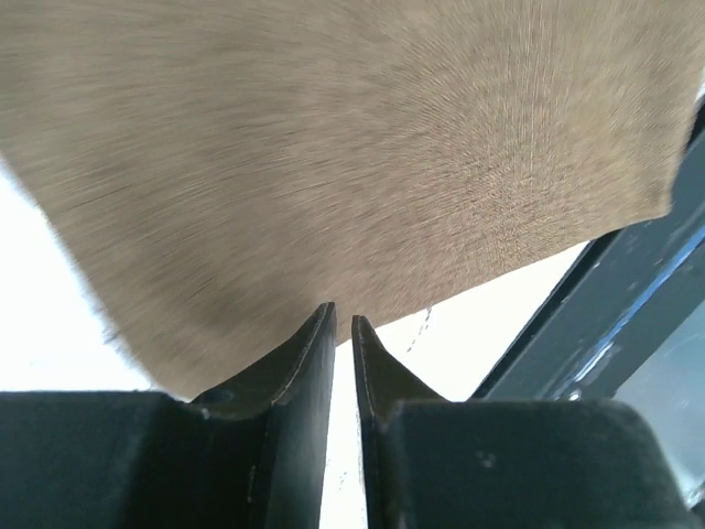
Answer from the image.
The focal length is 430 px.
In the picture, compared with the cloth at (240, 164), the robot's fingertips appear lower.
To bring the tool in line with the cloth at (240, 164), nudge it left.
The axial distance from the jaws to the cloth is 34 mm.
